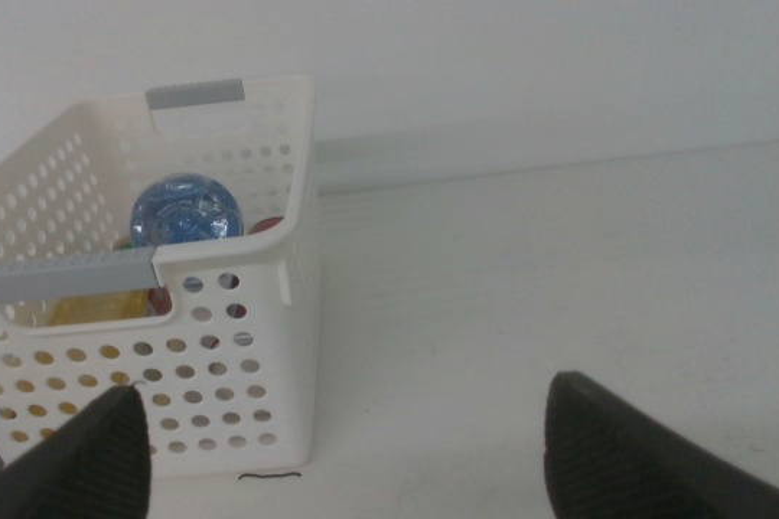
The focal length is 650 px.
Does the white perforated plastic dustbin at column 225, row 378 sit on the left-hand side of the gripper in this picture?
yes
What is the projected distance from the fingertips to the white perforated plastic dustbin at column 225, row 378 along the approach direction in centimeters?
The axial distance from the jaws to the white perforated plastic dustbin at column 225, row 378 is 13.8 centimetres.
